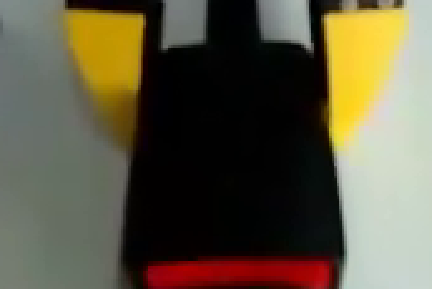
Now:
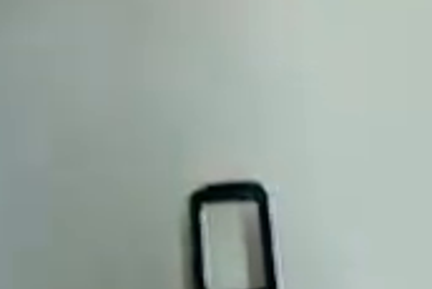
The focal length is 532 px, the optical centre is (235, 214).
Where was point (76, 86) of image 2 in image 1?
out of view
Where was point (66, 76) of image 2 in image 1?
out of view
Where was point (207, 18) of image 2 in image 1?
out of view
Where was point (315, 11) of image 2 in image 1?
out of view
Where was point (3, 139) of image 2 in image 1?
out of view
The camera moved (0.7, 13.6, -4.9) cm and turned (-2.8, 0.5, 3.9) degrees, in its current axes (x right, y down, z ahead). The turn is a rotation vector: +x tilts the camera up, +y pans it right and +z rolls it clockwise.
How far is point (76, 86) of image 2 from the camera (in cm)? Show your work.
Same point in image 1: out of view, so can't triangulate
Estimated depth ≈ 16.3 cm
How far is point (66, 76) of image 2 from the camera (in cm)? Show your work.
Same point in image 1: out of view, so can't triangulate
Estimated depth ≈ 16.5 cm
